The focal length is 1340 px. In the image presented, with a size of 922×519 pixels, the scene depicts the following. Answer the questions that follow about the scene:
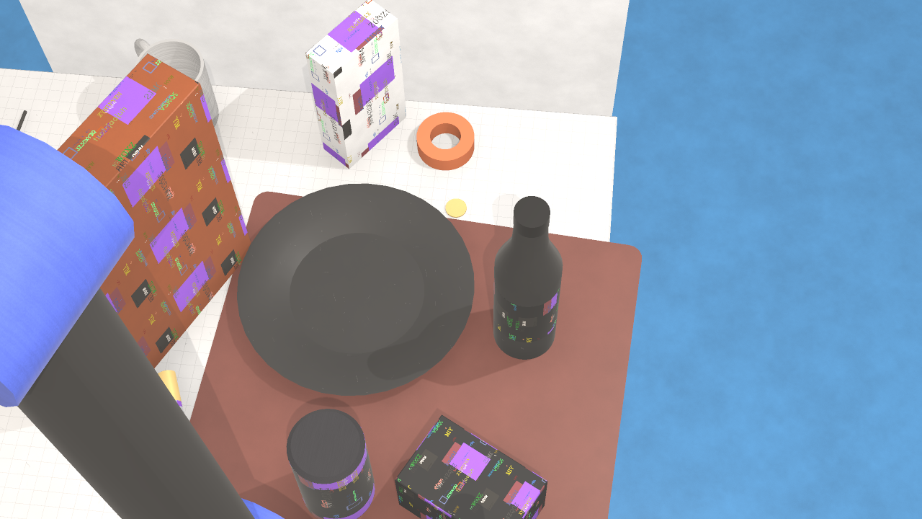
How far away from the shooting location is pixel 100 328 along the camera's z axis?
0.681 m

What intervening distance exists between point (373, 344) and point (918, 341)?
114.7 cm

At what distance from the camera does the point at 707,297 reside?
215.2 cm

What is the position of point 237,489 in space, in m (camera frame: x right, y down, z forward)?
(-0.205, 0.210, 1.230)

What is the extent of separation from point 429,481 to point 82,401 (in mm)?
502

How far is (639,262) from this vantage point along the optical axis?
1334 mm

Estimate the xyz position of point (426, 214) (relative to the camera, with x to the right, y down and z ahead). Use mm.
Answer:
(-35, -45, 1345)

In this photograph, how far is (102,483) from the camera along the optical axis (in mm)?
791

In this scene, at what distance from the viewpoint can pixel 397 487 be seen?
1174 mm

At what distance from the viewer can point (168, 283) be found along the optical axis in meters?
1.225

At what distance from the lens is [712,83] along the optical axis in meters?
2.346

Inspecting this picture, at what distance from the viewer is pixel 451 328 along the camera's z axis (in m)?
1.286

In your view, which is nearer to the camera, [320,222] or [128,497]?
[128,497]

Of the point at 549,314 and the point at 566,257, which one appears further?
the point at 566,257

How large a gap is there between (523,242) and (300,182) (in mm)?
352

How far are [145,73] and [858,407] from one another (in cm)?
134.9

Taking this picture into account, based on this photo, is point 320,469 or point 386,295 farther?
point 386,295

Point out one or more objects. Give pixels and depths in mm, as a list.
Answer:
- bottle [527,283]: 1155 mm
- box [467,479]: 1158 mm
